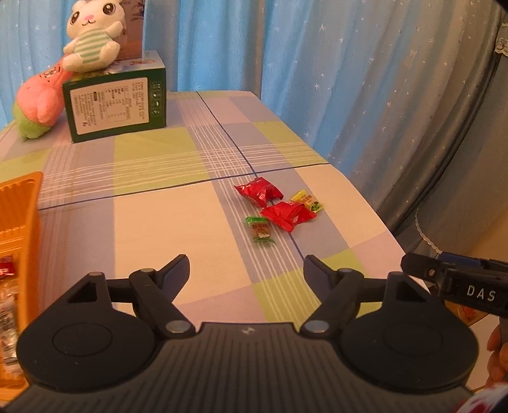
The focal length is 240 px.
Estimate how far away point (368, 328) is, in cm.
5.4
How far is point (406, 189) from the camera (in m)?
1.092
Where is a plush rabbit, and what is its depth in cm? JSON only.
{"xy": [92, 34], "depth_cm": 27.8}
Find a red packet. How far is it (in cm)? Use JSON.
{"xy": [259, 191], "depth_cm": 30.8}
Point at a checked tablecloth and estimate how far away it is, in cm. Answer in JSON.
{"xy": [152, 222], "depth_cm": 28.0}
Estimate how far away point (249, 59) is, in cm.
62.1
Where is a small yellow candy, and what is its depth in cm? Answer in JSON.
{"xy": [307, 200], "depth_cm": 33.7}
